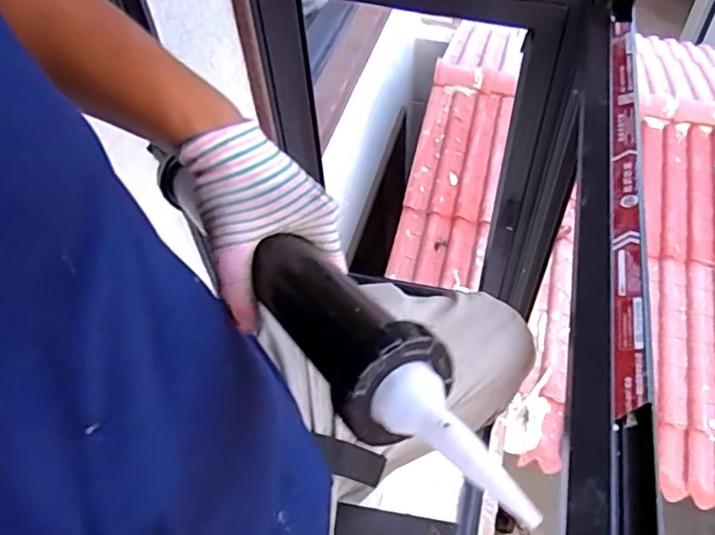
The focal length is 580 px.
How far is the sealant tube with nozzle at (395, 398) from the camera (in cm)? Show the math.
Edge pixels: (265, 239), (535, 527)
Physical size ≈ 21.2 cm
Size in pixels = √((535 - 265)² + (527 - 239)²) = 395 px
Distance from the camera = focal length · physical size / size in pixels = 580 · 21.2 / 395 = 31.1 cm
